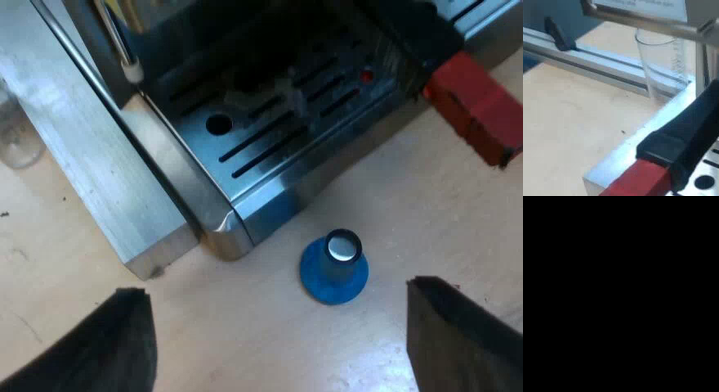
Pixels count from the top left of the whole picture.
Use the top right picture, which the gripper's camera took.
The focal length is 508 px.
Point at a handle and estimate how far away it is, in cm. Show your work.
Pixel: (707, 122)
Edges: (650, 133), (694, 169)
Apparent span = √((694 − 650)² + (169 − 133)²) = 57 px
Actual span ≈ 2.9 cm
Distance from the camera = focal length × actual span ÷ apparent span = 508 × 2.9 ÷ 57 = 25.8 cm
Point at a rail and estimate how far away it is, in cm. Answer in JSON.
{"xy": [597, 62], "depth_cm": 67.1}
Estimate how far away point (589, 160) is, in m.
0.570
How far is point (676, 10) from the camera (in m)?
0.270
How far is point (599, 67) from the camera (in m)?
0.672
